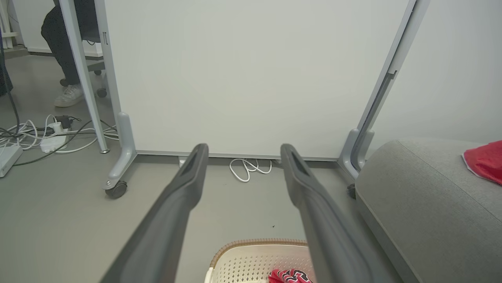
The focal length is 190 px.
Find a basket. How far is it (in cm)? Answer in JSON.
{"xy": [244, 261], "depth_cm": 43.5}
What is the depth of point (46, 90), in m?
1.351
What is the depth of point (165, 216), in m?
0.063
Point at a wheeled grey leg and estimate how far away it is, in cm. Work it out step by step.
Pixel: (115, 187)
Edges: (113, 197), (130, 121)
Size in the image = sqrt((130 - 113)**2 + (197 - 121)**2) = 78 px
True size ~ 27.6 cm
Depth = focal length * true size / size in the image = 190 * 27.6 / 78 = 67.2 cm
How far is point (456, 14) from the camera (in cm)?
61.8
